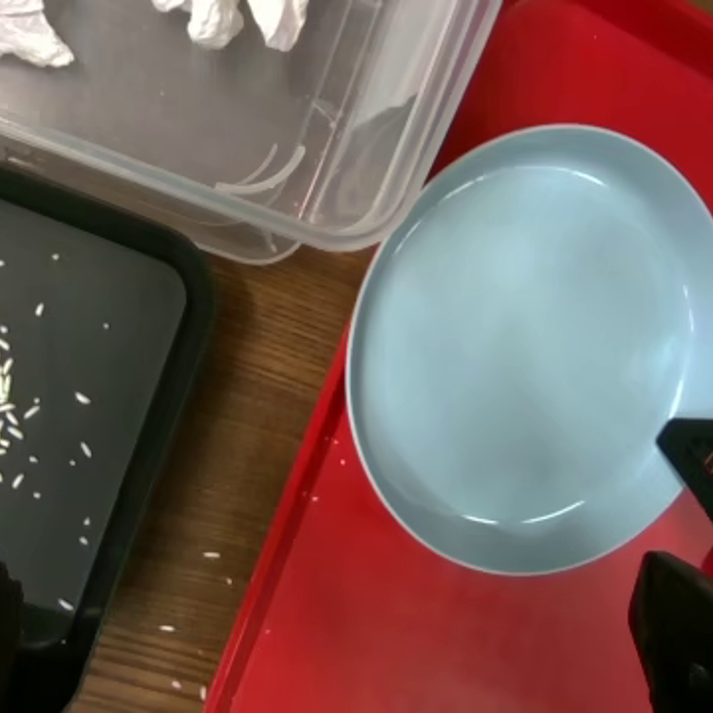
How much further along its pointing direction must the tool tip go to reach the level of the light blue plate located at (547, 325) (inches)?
7.6

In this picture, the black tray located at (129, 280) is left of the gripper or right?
left

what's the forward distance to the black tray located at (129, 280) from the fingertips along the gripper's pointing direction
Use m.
0.166

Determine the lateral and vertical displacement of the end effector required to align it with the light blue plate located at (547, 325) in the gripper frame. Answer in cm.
9.8 right; 4.0 down

